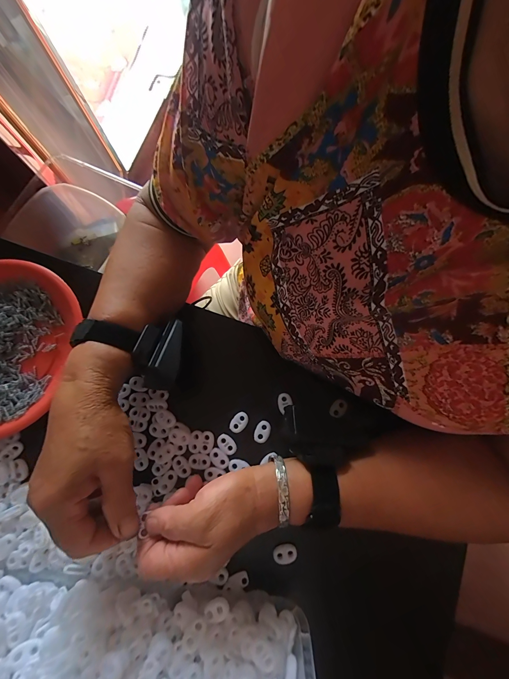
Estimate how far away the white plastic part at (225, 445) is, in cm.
29.3
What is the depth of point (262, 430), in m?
0.295
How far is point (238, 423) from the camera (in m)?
0.297
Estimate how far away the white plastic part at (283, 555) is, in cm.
27.1
